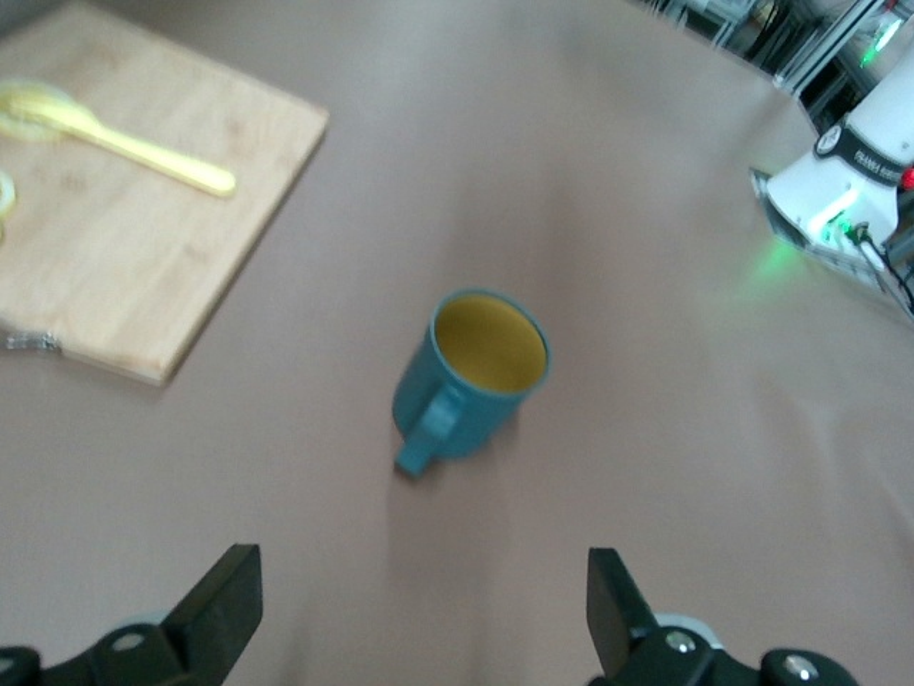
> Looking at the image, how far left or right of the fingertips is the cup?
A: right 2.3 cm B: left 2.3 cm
A
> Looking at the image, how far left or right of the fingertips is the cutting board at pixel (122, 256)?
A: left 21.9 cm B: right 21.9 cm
A
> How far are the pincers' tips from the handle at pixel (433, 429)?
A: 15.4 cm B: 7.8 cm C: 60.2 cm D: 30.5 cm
A
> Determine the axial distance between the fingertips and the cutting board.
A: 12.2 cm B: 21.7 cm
B
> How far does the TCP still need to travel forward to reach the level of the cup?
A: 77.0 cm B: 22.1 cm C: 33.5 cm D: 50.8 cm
B
